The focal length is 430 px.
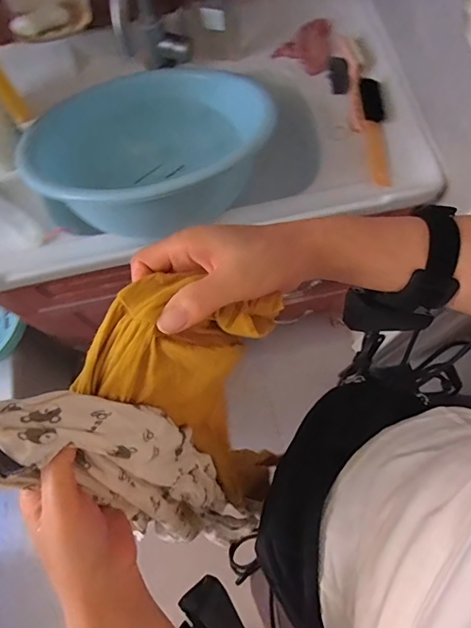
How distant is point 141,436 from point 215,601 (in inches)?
5.45

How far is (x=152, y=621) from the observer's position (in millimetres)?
300

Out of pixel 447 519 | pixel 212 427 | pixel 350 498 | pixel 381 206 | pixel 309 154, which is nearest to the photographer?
pixel 447 519

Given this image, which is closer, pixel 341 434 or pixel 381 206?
pixel 341 434

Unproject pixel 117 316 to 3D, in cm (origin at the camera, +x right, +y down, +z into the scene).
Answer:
(-7.6, 0.1, 27.9)

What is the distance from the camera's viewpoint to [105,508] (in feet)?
1.07

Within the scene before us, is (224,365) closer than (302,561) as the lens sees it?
Yes

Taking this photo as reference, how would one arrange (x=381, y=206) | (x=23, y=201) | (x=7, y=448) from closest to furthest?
(x=7, y=448), (x=381, y=206), (x=23, y=201)

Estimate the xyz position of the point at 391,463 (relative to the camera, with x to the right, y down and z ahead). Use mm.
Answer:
(139, 132, 392)

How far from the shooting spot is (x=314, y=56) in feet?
2.54

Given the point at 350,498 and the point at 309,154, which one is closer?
the point at 350,498

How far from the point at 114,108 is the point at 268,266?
0.62 meters

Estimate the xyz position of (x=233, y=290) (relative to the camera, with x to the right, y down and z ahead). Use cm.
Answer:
(-0.2, -1.5, 26.4)

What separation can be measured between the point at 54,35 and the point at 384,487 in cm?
81.2

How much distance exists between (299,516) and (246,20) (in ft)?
2.68

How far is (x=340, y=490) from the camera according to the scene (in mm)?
406

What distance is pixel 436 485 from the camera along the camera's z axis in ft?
1.07

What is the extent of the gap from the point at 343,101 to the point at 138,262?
0.63 metres

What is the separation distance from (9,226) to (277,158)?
1.694 feet

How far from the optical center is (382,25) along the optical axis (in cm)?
75.5

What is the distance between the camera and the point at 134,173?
77.4 centimetres

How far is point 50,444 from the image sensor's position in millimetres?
276

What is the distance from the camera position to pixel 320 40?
0.77 m
